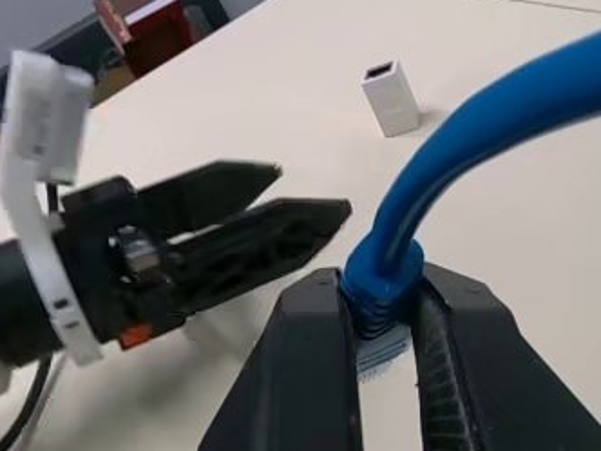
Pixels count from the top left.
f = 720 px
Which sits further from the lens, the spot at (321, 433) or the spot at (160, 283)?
the spot at (160, 283)

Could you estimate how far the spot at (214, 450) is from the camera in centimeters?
6.6 cm

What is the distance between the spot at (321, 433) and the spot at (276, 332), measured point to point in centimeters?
1.5 cm

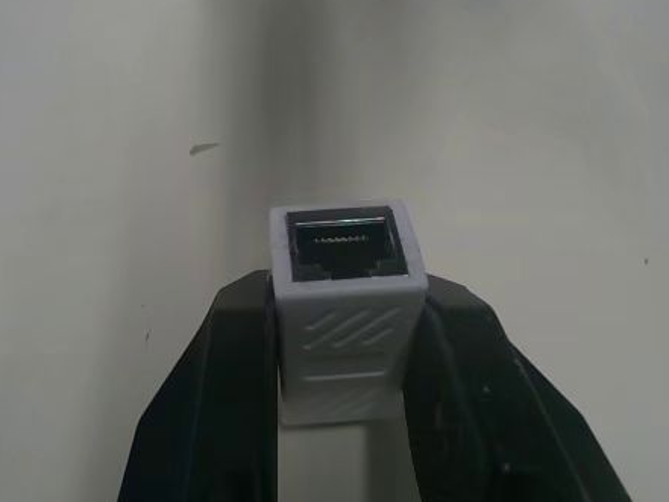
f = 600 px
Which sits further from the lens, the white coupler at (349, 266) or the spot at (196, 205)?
the spot at (196, 205)

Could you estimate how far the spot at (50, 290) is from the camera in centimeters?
11.8 cm

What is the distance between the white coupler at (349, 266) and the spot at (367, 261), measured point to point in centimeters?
0.3 cm

